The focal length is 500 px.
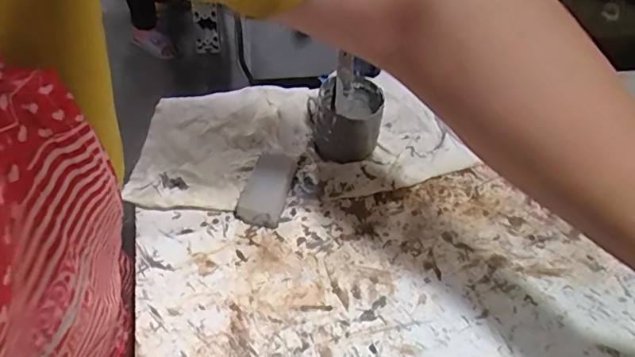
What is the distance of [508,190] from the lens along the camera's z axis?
49.6 centimetres

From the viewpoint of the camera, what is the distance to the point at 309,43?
165.8 centimetres

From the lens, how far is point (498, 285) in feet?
1.357

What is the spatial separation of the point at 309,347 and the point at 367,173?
18.3 cm

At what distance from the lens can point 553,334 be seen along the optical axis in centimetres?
38.7

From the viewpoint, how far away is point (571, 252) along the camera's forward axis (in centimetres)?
44.5

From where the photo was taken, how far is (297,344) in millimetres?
364

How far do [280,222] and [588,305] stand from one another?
0.864ft

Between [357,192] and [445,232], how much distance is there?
0.087 metres

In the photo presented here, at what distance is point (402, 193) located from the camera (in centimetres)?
47.8

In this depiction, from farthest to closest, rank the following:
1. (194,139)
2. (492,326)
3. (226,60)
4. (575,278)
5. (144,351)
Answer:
1. (226,60)
2. (194,139)
3. (575,278)
4. (492,326)
5. (144,351)

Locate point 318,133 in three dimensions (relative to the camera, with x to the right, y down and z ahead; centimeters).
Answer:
(0.1, -4.6, 51.4)

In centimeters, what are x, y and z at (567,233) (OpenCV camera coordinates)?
(22.9, 5.1, 45.9)

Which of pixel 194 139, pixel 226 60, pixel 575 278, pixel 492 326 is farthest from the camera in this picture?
pixel 226 60

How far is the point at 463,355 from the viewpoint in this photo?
1.205ft

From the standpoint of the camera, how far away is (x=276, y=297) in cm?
38.9

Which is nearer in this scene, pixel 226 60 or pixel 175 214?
pixel 175 214

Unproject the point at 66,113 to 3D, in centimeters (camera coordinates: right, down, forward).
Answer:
(-9.3, -2.4, 18.4)

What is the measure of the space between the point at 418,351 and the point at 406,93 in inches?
12.13

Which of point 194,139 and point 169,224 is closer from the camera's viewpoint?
point 169,224

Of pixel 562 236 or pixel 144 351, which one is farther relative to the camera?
pixel 562 236

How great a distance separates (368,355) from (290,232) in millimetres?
125

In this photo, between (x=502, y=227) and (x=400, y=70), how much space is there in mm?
267
